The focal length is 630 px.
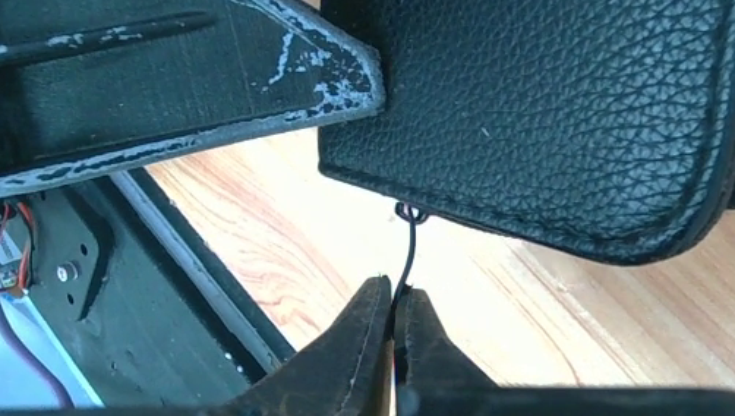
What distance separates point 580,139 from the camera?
105 mm

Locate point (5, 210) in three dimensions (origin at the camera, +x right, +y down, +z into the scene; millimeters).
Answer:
(-195, 1, 357)

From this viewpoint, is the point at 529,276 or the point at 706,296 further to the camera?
the point at 529,276

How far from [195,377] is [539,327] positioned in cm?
18.7

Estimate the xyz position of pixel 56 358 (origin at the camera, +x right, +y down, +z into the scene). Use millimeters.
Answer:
(-187, 91, 394)

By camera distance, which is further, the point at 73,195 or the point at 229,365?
the point at 73,195

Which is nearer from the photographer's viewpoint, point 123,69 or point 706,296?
point 123,69

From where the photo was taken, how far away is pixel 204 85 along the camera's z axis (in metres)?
0.126

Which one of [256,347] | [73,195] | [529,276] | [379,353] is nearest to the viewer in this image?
[379,353]

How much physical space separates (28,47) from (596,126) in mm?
103

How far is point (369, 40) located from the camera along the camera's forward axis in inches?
5.32

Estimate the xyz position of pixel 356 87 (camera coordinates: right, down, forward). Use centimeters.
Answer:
(-0.2, -2.4, 12.7)

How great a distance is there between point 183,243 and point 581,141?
0.742 feet

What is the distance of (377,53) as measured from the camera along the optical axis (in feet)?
0.425

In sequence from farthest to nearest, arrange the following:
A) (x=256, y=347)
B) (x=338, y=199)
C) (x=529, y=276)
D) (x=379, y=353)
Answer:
1. (x=256, y=347)
2. (x=338, y=199)
3. (x=529, y=276)
4. (x=379, y=353)

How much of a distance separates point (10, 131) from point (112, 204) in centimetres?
19.9

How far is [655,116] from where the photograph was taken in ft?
0.317

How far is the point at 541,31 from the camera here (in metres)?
0.108

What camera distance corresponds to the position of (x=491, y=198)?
0.391 feet

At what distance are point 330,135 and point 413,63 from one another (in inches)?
1.14

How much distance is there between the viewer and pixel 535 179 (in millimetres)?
112

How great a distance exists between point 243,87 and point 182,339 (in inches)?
8.17

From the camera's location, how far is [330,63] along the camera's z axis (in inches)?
4.94
